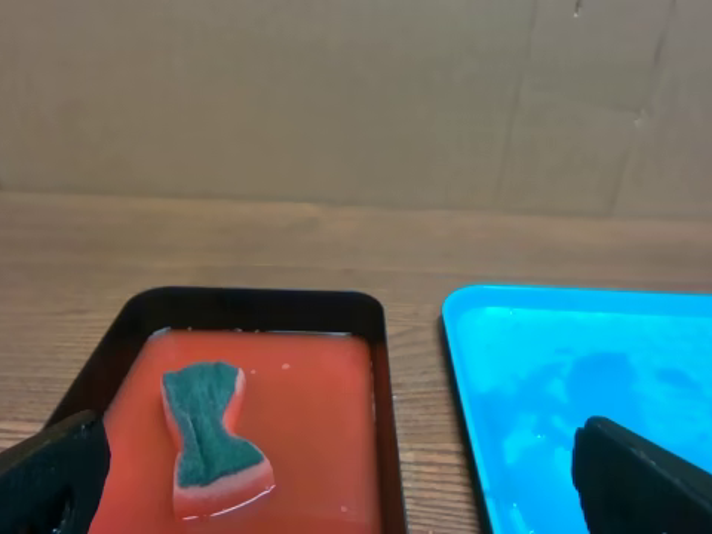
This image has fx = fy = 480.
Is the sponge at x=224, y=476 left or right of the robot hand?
Left
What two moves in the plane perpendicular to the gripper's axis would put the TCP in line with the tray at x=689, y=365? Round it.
Right by 26 centimetres and down by 15 centimetres
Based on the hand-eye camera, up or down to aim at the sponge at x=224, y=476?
Down
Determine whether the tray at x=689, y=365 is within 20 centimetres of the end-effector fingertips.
Nope
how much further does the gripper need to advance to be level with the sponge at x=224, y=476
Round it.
10 centimetres
